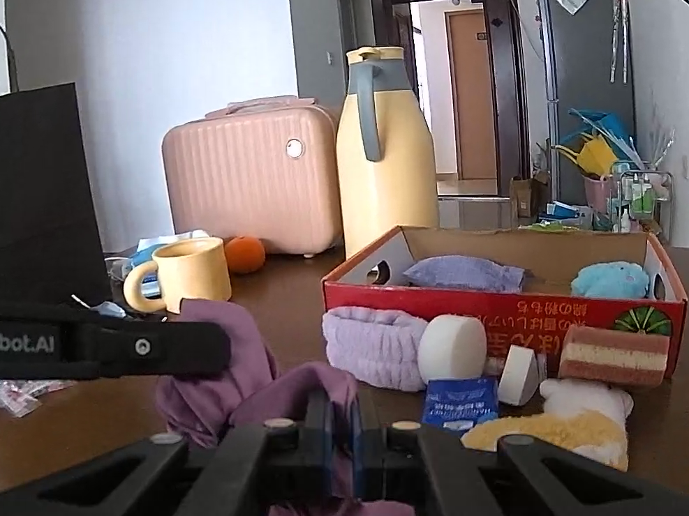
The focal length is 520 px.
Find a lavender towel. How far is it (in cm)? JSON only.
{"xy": [371, 343], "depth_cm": 42.3}
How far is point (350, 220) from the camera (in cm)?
74.1
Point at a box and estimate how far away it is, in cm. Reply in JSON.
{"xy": [537, 318], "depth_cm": 41.1}
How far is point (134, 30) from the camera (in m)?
3.246
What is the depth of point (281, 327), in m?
0.587
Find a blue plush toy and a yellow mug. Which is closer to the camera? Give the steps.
Blue plush toy: at (599, 280), depth ~ 52.4 cm
Yellow mug: at (192, 268), depth ~ 63.6 cm
Depths: 52.4 < 63.6
Answer: blue plush toy
